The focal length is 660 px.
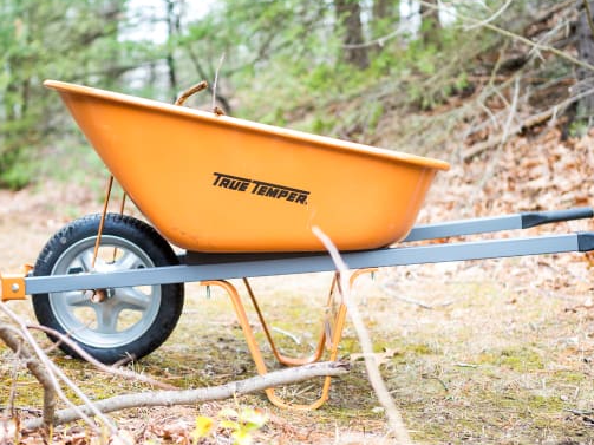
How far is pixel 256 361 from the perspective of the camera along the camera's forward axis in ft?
8.04

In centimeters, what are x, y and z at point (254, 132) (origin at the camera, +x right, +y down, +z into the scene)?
(-14, -31, 223)

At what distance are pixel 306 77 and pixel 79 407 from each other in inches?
227

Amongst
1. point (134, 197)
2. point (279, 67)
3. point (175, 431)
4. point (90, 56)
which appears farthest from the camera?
point (90, 56)

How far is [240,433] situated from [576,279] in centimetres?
322

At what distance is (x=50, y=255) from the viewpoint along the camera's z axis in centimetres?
262

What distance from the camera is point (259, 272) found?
2.47 meters

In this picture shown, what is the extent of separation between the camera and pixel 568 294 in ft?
13.1

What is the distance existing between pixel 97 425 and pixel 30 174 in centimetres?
921

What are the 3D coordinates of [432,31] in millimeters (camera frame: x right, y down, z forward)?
(1442, -2036, 7045)

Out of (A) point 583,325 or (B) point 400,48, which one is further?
(B) point 400,48

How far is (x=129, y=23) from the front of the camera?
8.89 m

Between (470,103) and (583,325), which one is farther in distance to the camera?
(470,103)

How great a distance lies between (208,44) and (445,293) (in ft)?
17.1

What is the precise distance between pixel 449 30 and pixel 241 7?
7.27 feet

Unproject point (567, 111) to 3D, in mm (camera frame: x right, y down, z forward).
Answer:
(2496, -1028, 6192)

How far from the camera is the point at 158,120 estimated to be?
2.24 meters

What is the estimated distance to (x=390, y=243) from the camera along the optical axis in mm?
2590

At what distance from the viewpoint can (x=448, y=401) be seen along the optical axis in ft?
8.50

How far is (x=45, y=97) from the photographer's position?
34.9 feet

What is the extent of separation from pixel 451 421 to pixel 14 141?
10078 mm

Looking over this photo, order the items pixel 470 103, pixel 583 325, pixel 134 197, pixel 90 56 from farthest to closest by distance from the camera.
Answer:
pixel 90 56
pixel 470 103
pixel 583 325
pixel 134 197
